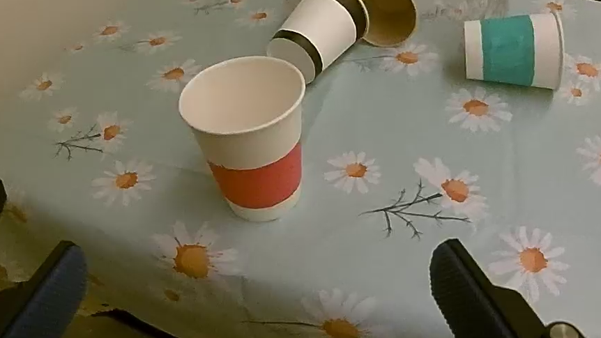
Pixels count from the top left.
1. If the red-banded cup seen at (243, 107) were moved to the other side of the teal-banded cup seen at (522, 47), which way would it travel in the picture, right or left? Return JSON.
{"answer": "right"}
2. Suppose the teal-banded cup seen at (522, 47) gets towed away from the red-banded cup seen at (243, 107). Which side of the teal-banded cup seen at (522, 47) is at the back, right or left? Return JSON.
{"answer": "left"}
